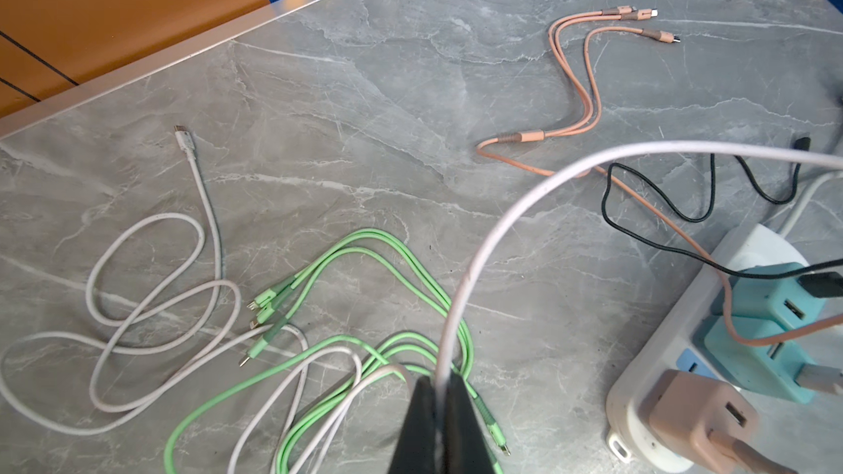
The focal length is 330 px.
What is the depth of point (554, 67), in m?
0.333
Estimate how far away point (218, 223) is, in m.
0.274
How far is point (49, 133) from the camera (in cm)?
29.1
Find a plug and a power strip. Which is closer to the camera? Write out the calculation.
Plug: pixel (697, 405), depth ~ 18.4 cm
Power strip: pixel (750, 246), depth ~ 25.5 cm
Depths: 18.4 < 25.5
Closer: plug
